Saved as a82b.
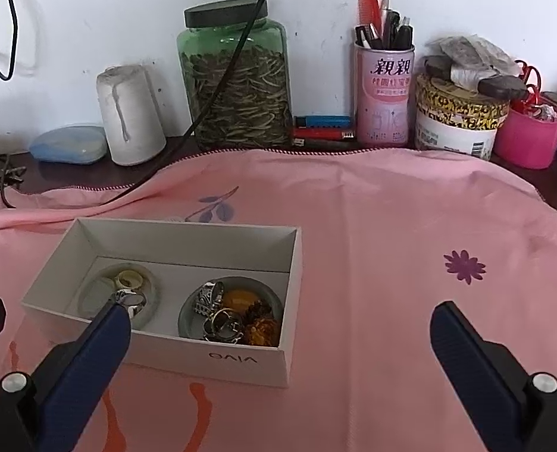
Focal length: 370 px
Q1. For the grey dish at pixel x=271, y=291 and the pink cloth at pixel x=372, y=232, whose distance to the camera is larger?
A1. The pink cloth.

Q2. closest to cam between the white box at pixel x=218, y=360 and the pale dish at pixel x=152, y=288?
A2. The white box.

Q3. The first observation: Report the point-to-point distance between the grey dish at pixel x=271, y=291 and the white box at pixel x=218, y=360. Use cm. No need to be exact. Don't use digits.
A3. Seven centimetres.

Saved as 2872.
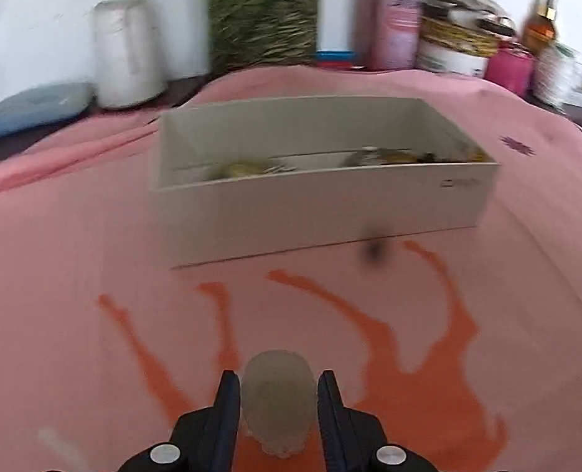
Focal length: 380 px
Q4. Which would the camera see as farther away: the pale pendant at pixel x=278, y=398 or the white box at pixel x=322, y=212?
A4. The white box.

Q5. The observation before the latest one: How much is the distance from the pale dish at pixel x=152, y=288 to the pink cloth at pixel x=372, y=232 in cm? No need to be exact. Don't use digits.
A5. Eighteen centimetres.

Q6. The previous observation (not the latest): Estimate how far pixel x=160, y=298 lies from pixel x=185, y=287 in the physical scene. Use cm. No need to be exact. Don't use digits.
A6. Two centimetres.

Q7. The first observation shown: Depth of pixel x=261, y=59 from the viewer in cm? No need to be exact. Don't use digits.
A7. Thirty-two centimetres.

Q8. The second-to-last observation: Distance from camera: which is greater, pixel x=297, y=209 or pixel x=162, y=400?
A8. Pixel x=297, y=209.

